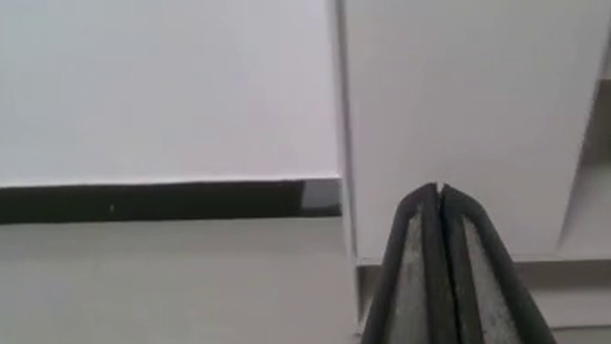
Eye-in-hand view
Which object has the greater depth, the spot at (283, 303) or the spot at (426, 107)?
the spot at (283, 303)

Which object has the greater depth, the spot at (36, 254) or the spot at (536, 153)?
the spot at (36, 254)

Which object has the greater depth, the spot at (577, 80) or the spot at (179, 206)?
the spot at (179, 206)

depth from camera for the spot at (9, 206)
I need it in cm. Round it.
87cm

distance from the spot at (536, 153) to the spot at (577, 80)? I need it in cm. Round it.
8cm

